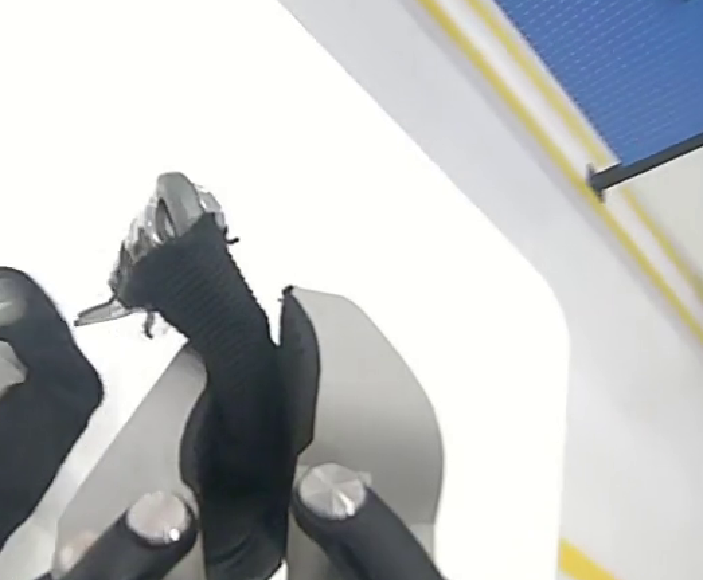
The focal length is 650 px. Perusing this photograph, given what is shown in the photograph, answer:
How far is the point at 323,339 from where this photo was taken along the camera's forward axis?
10.8 centimetres

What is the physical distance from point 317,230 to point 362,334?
0.29 meters

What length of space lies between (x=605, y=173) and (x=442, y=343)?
2.84 m

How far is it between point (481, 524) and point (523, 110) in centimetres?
255.2

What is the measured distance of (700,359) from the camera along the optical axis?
3179 mm

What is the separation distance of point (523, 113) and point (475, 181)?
617mm

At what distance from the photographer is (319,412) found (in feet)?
0.32

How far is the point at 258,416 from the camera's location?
0.371 feet

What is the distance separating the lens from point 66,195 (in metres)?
0.28

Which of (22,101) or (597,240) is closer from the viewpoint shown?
(22,101)

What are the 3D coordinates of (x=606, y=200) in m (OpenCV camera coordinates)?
(1.118, -0.381, 3.073)

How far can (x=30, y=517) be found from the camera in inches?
8.83

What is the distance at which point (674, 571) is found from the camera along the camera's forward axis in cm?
229.0

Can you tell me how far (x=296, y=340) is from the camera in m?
0.11

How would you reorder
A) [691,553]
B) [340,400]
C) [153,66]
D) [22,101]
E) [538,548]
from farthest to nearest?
[691,553] → [538,548] → [153,66] → [22,101] → [340,400]

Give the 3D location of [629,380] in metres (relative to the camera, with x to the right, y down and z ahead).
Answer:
(1.050, 0.351, 2.587)

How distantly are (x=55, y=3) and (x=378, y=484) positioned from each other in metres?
0.31

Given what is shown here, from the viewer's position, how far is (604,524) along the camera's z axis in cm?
207.8

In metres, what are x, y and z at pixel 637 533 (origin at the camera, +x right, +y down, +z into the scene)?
(0.952, 0.812, 2.211)

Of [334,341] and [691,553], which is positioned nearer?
[334,341]

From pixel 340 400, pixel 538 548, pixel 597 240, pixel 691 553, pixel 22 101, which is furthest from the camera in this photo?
pixel 597 240

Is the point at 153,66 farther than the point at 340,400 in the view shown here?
Yes
